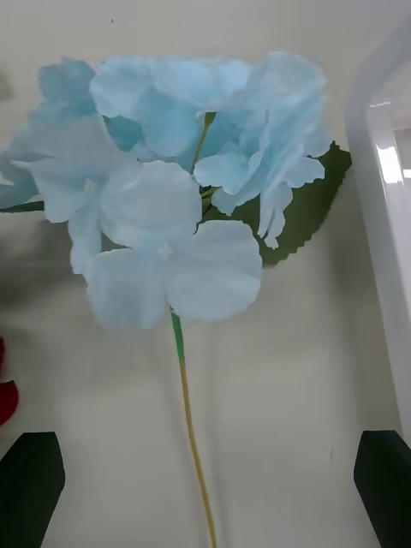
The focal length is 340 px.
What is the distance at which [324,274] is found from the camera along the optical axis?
20.1 cm

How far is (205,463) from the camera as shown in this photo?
196 mm

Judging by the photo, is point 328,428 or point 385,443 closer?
point 385,443

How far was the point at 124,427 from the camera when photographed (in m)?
0.201

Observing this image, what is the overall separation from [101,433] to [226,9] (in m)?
0.285

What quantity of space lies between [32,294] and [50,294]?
13mm

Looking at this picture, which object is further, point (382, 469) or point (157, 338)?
point (157, 338)

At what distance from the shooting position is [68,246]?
215 mm

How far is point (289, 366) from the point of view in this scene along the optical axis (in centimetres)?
19.7

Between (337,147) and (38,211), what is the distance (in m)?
0.194

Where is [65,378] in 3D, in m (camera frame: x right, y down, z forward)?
(-0.084, 0.064, 0.207)

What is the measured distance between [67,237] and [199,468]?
16.3 cm

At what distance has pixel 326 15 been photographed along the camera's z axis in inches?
8.54

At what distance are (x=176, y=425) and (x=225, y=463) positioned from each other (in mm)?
35

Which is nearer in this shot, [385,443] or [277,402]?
[385,443]

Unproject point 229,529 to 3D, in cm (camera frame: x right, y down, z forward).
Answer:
(1.7, 14.6, 19.1)

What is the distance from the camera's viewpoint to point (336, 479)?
189 mm

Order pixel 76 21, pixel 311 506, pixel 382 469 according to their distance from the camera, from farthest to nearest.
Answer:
1. pixel 76 21
2. pixel 311 506
3. pixel 382 469

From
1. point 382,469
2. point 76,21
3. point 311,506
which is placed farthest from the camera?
point 76,21

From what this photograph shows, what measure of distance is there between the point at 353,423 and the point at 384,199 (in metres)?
0.126

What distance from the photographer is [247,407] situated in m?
0.197

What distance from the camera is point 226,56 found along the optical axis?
0.718 feet

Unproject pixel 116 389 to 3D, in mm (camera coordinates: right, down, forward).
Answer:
(-51, 69, 204)
